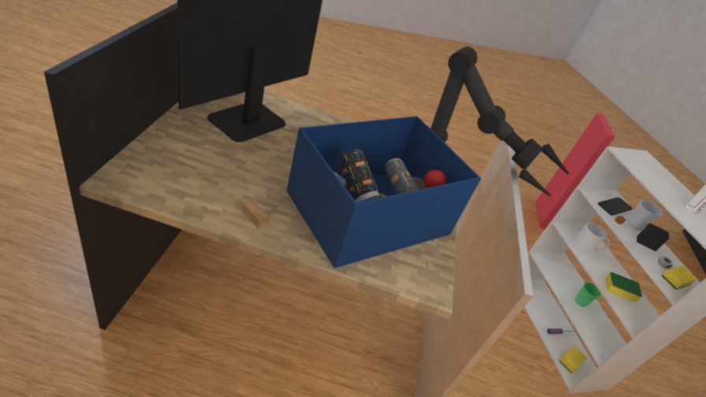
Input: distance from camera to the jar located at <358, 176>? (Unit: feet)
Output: approx. 3.8 ft
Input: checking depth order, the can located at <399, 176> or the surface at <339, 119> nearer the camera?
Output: the can located at <399, 176>
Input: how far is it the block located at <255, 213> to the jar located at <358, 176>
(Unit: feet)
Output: approx. 0.9 ft
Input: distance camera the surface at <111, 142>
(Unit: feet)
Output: approx. 3.9 ft
